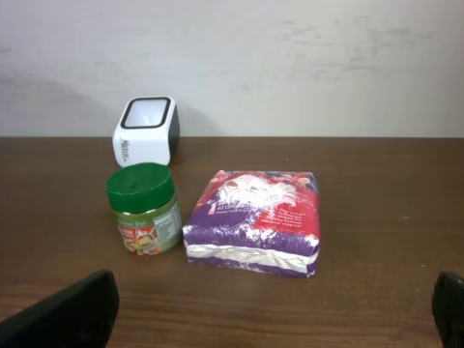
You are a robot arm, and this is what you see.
Distance between end-effector fingertips and the green lid?
1) 51.3 cm 2) 103.6 cm 3) 25.4 cm 4) 209.3 cm
Answer: 3)
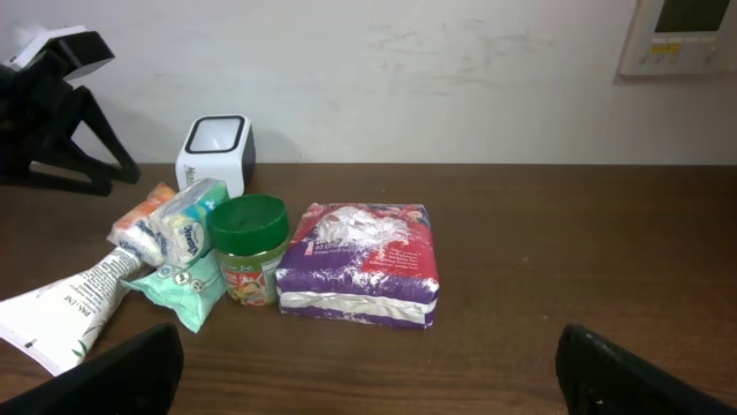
Distance between end-effector fingertips and the tube?
1) 18.6 cm 2) 29.9 cm
Answer: 2)
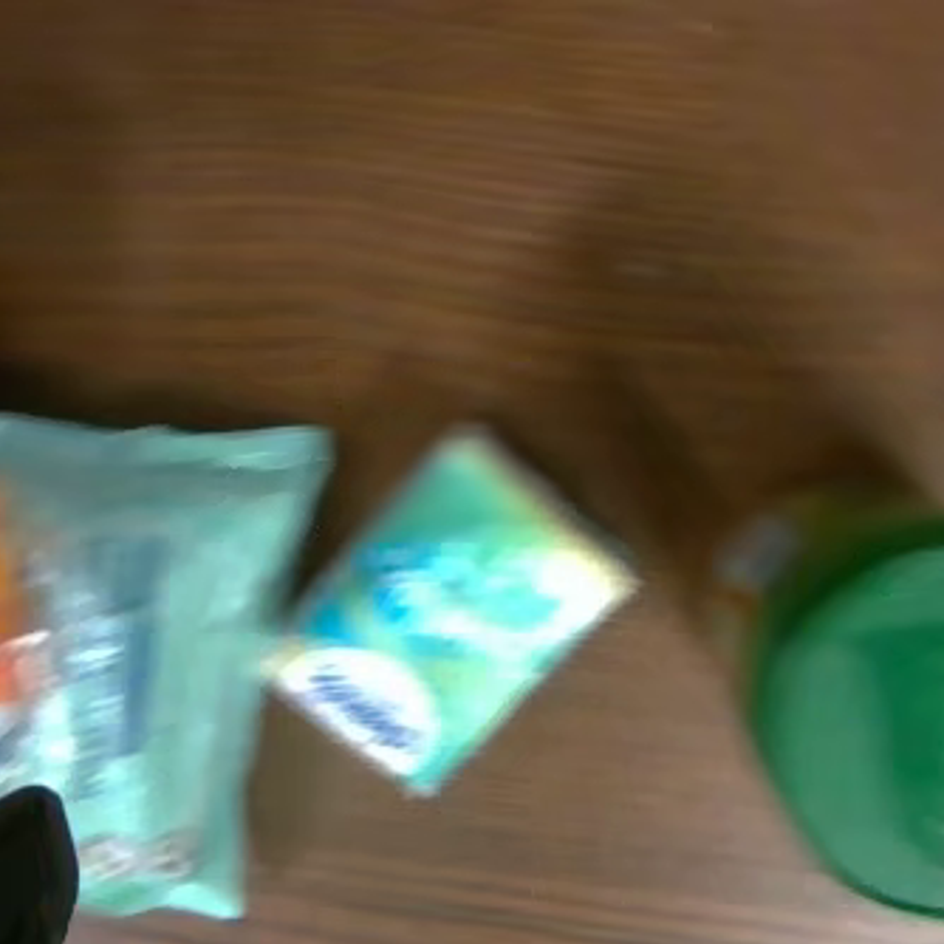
Distance between end-effector fingertips and the green packet at (156, 512)?
1) 7.2 cm 2) 14.4 cm
Answer: 2)
